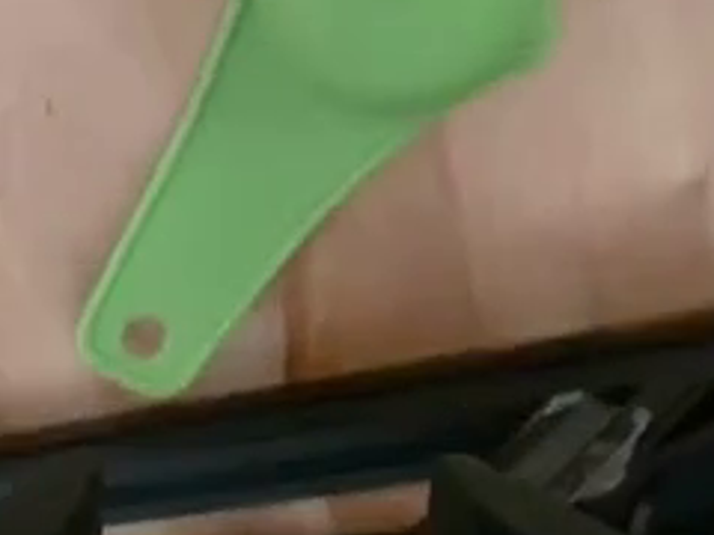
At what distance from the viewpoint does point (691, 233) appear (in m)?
0.206

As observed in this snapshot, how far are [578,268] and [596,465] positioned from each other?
4.3cm

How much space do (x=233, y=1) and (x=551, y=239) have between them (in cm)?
8.1

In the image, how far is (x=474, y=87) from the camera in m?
0.174

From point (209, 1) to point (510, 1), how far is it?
53 millimetres

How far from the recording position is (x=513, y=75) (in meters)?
0.186

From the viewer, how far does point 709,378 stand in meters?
0.203

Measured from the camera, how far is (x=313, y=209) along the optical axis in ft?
0.646

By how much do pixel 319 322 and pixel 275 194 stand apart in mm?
35

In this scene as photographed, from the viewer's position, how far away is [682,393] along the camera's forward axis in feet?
0.660

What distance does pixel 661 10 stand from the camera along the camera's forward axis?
0.181 m

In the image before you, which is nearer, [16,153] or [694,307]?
[16,153]

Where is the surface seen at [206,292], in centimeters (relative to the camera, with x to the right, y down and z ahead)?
(-3.3, 0.5, 20.3)

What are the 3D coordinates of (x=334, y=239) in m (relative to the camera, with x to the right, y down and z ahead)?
(-0.006, -0.006, 0.204)

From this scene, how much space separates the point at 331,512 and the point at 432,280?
0.068 meters

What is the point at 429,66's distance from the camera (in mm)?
166

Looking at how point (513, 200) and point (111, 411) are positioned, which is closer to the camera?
point (513, 200)

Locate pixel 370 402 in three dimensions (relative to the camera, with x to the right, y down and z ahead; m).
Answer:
(0.002, 0.030, 0.217)

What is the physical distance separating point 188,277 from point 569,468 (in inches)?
3.29

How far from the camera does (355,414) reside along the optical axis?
21.6 centimetres
